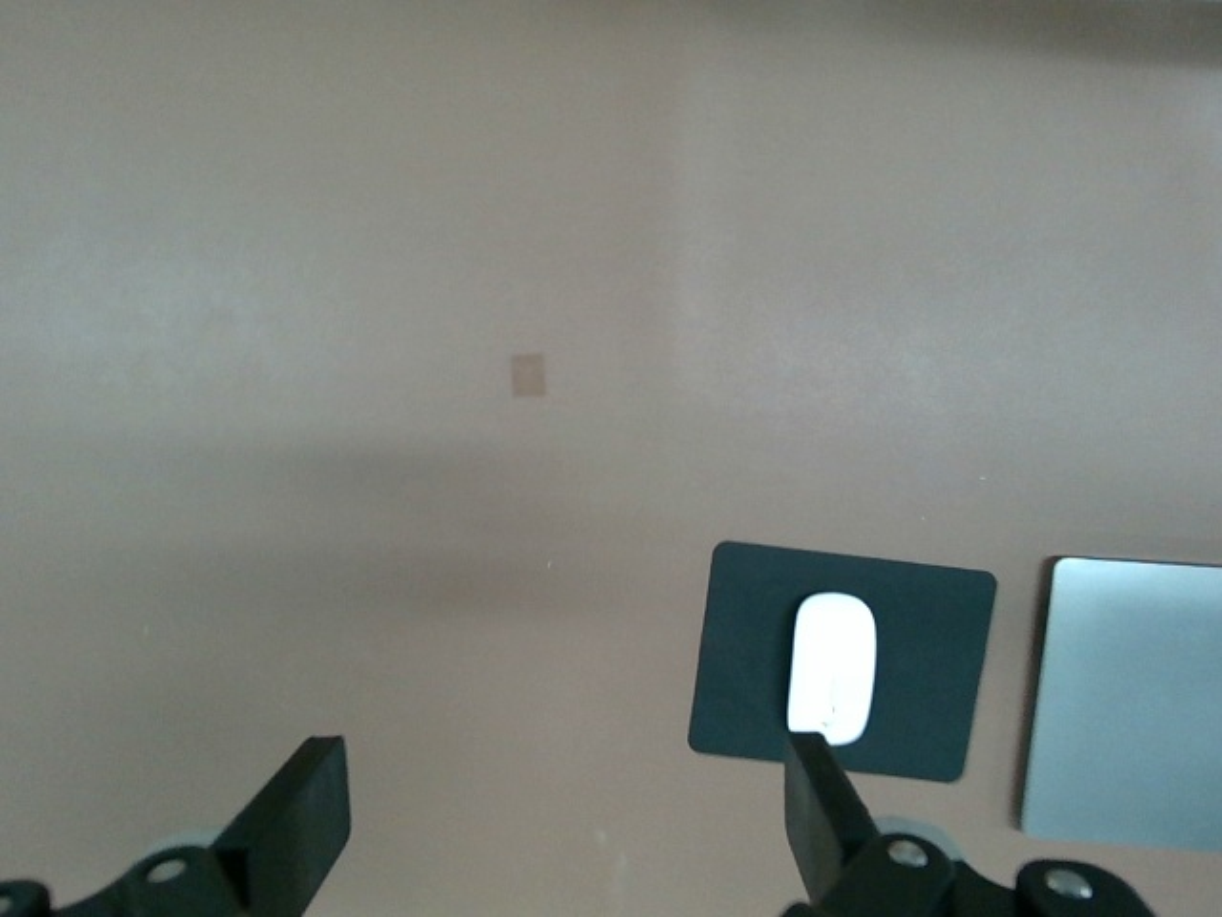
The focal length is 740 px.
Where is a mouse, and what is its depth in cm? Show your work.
Position in the image: (833, 665)
Edges: (792, 664), (875, 672)
Apparent span = √((875 − 792)² + (672 − 664)²) = 83 px
Real span ≈ 6.1 cm
Depth = focal length × real span ÷ apparent span = 740 × 6.1 ÷ 83 = 54.4 cm
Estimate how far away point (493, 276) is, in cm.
51.8
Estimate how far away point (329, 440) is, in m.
0.533
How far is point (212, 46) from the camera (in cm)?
50.7
